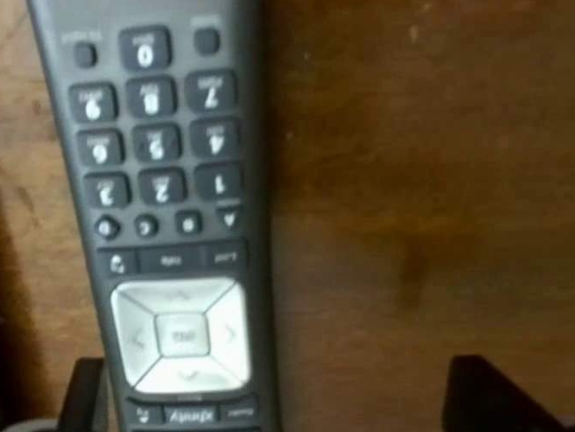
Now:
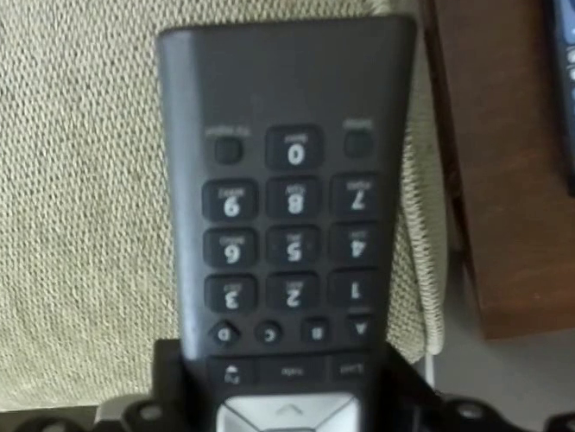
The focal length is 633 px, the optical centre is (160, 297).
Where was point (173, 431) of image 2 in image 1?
on the gripper
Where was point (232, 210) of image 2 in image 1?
moved
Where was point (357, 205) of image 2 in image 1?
moved
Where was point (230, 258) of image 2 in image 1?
moved
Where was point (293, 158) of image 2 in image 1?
moved
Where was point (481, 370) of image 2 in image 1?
out of view
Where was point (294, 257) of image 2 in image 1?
moved
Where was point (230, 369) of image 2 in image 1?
moved
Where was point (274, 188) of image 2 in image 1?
moved
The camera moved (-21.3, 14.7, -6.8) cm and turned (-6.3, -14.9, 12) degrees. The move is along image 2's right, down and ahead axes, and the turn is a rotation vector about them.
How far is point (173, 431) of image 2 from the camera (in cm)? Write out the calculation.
Match in image 1: it moves with the camera, so can't triangulate
Depth by eye: about 11.9 cm
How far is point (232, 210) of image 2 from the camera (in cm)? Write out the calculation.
Match in image 1: it moved, so can't triangulate
Depth by eye: about 12.8 cm
